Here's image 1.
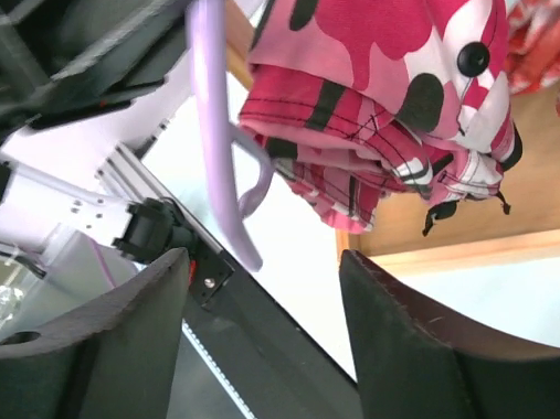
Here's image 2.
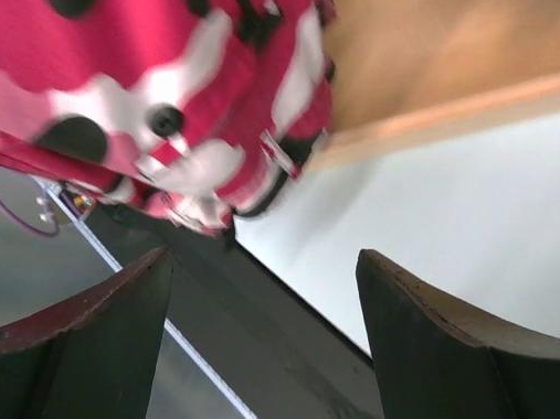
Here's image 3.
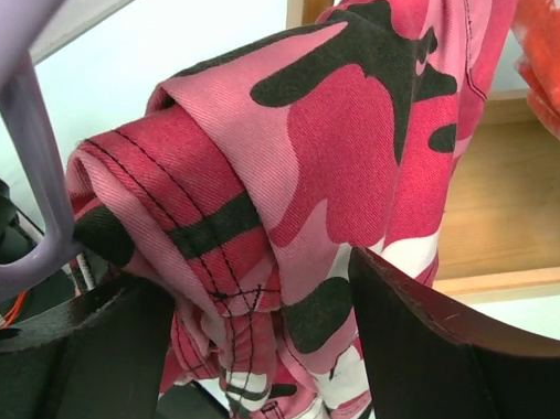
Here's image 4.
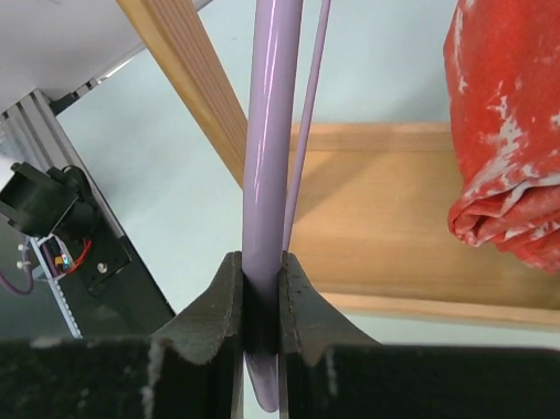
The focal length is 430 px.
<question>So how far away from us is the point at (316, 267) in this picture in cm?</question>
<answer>As far as I can tell, the point at (316, 267) is 54.9 cm from the camera.</answer>
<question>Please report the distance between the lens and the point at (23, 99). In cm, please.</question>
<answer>The point at (23, 99) lies at roughly 76.9 cm from the camera.</answer>
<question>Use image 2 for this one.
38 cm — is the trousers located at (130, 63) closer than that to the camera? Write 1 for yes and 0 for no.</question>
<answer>1</answer>
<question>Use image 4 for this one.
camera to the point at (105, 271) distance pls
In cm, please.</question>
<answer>In camera coordinates, the point at (105, 271) has a depth of 60.2 cm.</answer>
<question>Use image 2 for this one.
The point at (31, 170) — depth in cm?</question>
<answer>The estimated depth of the point at (31, 170) from the camera is 21.2 cm.</answer>
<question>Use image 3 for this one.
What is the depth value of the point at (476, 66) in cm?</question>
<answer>The distance from the camera to the point at (476, 66) is 20.8 cm.</answer>
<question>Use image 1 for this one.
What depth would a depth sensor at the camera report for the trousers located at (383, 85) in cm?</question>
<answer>The trousers located at (383, 85) appear at a camera distance of 20.4 cm.</answer>
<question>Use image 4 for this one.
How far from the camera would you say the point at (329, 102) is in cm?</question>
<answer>The depth of the point at (329, 102) is 64.3 cm.</answer>
